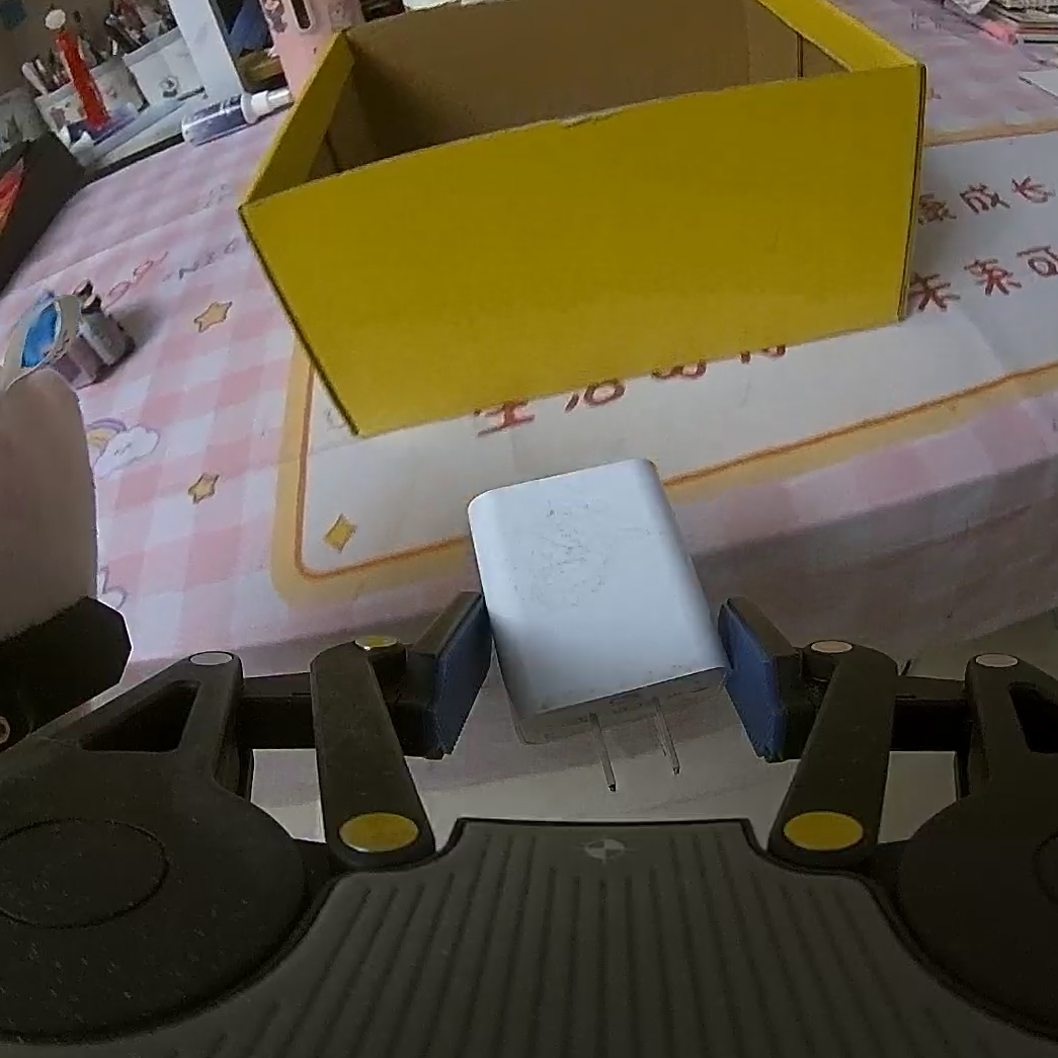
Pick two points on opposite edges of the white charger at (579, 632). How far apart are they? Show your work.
True size ≈ 3.9 cm
Opposite edges: (497, 652), (707, 602)
Size in pixels = √((707 − 497)² + (652 − 602)²) = 216 px
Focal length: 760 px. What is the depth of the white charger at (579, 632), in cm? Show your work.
Depth = focal length × true size ÷ size in pixels = 760 × 3.9 ÷ 216 = 13.7 cm
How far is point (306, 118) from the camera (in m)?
0.302
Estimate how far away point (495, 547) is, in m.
0.141
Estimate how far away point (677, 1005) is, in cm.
3.7
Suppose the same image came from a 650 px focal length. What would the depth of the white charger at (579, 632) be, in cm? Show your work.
Depth = focal length × true size ÷ size in pixels = 650 × 3.9 ÷ 216 = 11.7 cm
